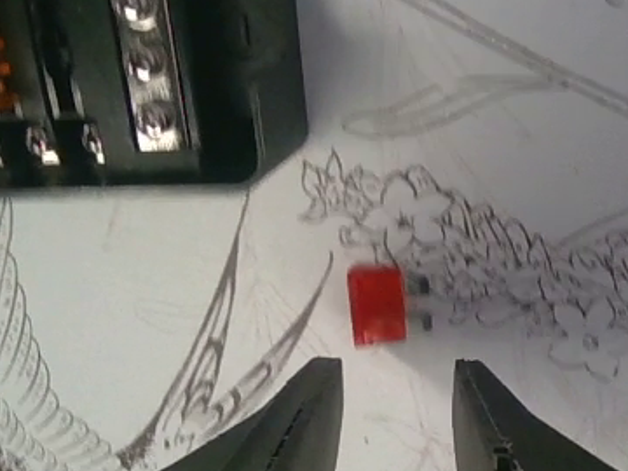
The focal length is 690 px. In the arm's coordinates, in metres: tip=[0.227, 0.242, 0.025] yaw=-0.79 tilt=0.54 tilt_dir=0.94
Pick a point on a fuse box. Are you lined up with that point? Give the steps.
Fuse box: at (81, 27)
Going straight down, the gripper lands at: (389, 345)
Error right in the image ≈ -0.052 m
Error up in the image ≈ 0.071 m
Image right, in the arm's axes = (cos(yaw), sin(yaw)) = (cos(-0.79), sin(-0.79)) = (0.704, -0.710)
Image up, in the arm's axes = (-sin(yaw), cos(yaw)) = (0.710, 0.704)
Move = error right × image right + error up × image up = -0.052 × (0.704, -0.710) + 0.071 × (0.710, 0.704) = (0.014, 0.087) m
Goal = tip + move = (0.227, 0.242) + (0.014, 0.087) = (0.241, 0.329) m
Length of the move = √(0.014² + 0.087²) = 0.088 m
Lined up (within 0.02 m)? 0.088 ≥ 0.02, so no
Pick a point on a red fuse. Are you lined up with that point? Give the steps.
Red fuse: at (379, 292)
Going straight down, the gripper lands at: (389, 345)
Error right in the image ≈ -0.002 m
Error up in the image ≈ 0.013 m
Image right, in the arm's axes = (cos(yaw), sin(yaw)) = (cos(-0.79), sin(-0.79)) = (0.704, -0.710)
Image up, in the arm's axes = (-sin(yaw), cos(yaw)) = (0.710, 0.704)
Move = error right × image right + error up × image up = -0.002 × (0.704, -0.710) + 0.013 × (0.710, 0.704) = (0.008, 0.011) m
Goal = tip + move = (0.227, 0.242) + (0.008, 0.011) = (0.235, 0.253) m
Length of the move = √(0.008² + 0.011²) = 0.014 m
Lined up (within 0.02 m)? 0.014 < 0.02, so yes
